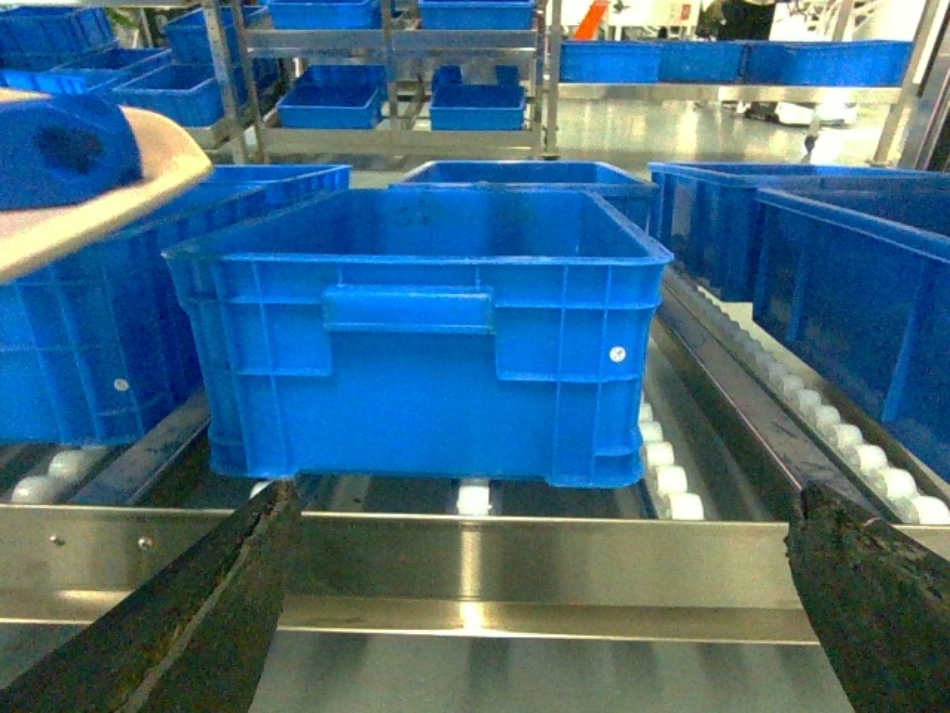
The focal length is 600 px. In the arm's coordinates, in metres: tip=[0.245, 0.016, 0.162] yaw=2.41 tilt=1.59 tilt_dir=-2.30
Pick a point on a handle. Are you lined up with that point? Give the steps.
Handle: pixel (367, 308)
Where the gripper would land if lowered straight down: below the picture
Offset right in the picture ≈ -0.084 m
Offset up in the picture ≈ 0.252 m
Picture right, in the arm's axes = (cos(yaw), sin(yaw)) = (cos(2.41), sin(2.41)) = (-0.744, 0.668)
Picture up, in the arm's axes = (-sin(yaw), cos(yaw)) = (-0.668, -0.744)
Move = offset right · picture right + offset up · picture up = -0.084 · (-0.744, 0.668) + 0.252 · (-0.668, -0.744) = (-0.106, -0.244) m
Target = tip + move = (0.245, 0.016) + (-0.106, -0.244) = (0.139, -0.228) m
Length of the move = √((-0.106)² + (-0.244)²) = 0.266 m
Lined up (within 0.02 m)? 0.266 ≥ 0.02, so no
